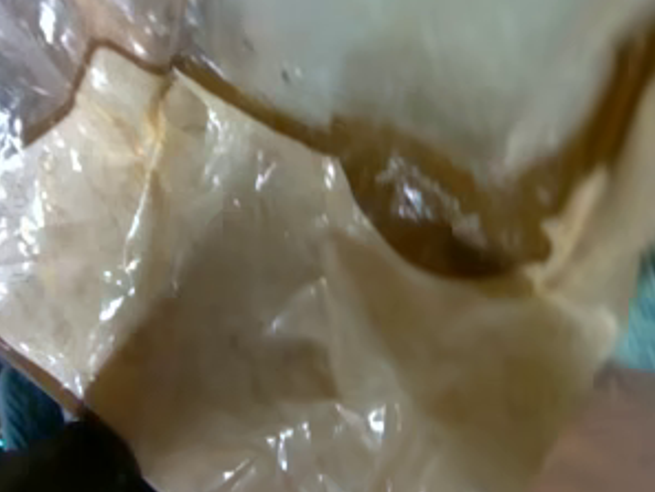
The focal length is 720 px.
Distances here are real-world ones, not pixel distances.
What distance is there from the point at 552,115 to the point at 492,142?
12 millimetres

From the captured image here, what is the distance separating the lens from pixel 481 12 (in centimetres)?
9.6

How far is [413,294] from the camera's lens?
0.134 m

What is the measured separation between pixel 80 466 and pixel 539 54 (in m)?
0.079

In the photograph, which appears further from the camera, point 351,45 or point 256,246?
point 256,246

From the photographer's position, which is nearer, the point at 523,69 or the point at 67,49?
the point at 523,69

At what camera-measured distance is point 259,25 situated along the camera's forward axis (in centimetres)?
13.2

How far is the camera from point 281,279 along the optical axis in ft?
0.476

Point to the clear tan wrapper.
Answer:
(278, 144)

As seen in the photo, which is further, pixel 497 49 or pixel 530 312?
pixel 530 312

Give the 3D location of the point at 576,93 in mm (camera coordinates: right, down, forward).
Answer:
(34, -21, 93)

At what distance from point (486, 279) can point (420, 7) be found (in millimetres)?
48

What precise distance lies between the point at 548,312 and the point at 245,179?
0.067 meters

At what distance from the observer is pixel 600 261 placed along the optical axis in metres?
0.107

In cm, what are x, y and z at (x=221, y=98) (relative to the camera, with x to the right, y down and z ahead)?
(-2.1, -3.1, 15.0)

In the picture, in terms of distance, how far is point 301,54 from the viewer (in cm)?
12.8

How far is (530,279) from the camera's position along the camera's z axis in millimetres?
118

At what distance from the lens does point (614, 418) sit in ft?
0.422
